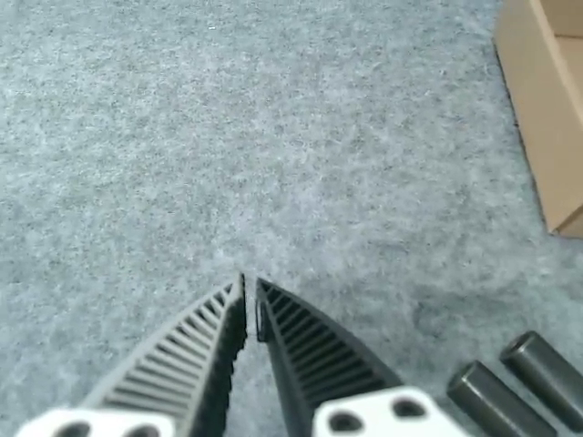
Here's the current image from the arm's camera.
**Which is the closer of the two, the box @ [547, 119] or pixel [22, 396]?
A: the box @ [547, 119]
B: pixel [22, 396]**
B

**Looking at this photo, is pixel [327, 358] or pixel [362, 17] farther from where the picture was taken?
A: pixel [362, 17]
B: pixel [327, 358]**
A

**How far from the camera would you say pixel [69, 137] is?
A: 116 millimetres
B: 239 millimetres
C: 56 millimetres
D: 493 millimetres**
B

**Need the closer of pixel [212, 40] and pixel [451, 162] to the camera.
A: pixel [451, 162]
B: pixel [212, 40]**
A

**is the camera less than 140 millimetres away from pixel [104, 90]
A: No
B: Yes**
A

